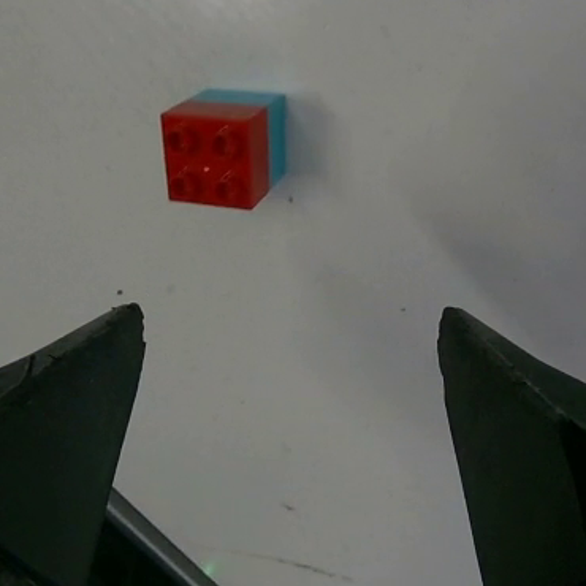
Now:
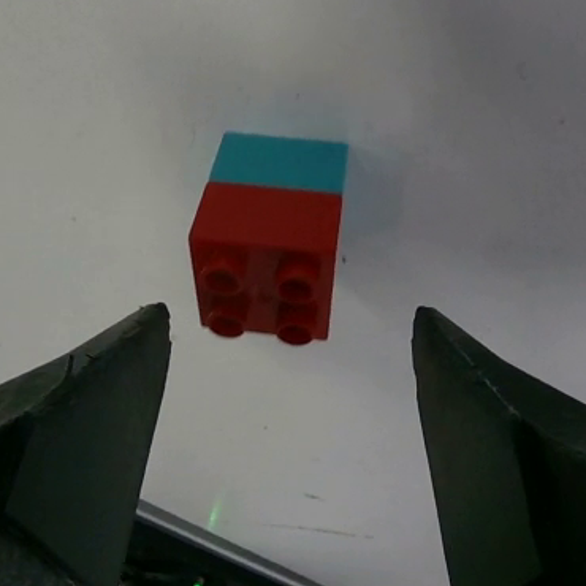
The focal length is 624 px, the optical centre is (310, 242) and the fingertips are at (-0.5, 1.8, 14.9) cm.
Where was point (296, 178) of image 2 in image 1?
[239, 101]
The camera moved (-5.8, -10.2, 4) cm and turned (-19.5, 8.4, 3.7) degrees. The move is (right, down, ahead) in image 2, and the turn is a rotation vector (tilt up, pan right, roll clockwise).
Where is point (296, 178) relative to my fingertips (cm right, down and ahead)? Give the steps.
In image 1: (239, 101)
Lens distortion: small
Corrected for the turn = (239, 101) rotated by (19.5, -8.4, -3.7) degrees = (106, -151)
Disparity in y = -151 - 178 = -329 px
Pixels from centre = -151 - 242 = -393 px
Depth = (focal length * move down - pixels from centre * move ahead) / disparity = (624 * (-10.2) - (-393) * 4) / (-329) = (-6364.8 - (-1572)) / (-329) = -4792.8 / (-329) = 14.6 cm
Right of the camera = (x - centre x) * depth / focal length = (296 - 310) * 14.6 / 624 = -0.3 cm
Down from the camera = (y - centre y) * depth / focal length = (178 - 242) * 14.6 / 624 = -1.5 cm
From the fingertips = (right, down, depth) - fingertips = (-0.3, -1.5, 14.6) - (-0.5, 1.8, 14.9) = (0.2, -3.3, -0.3) cm
Would closing now pinch that exact spot? no
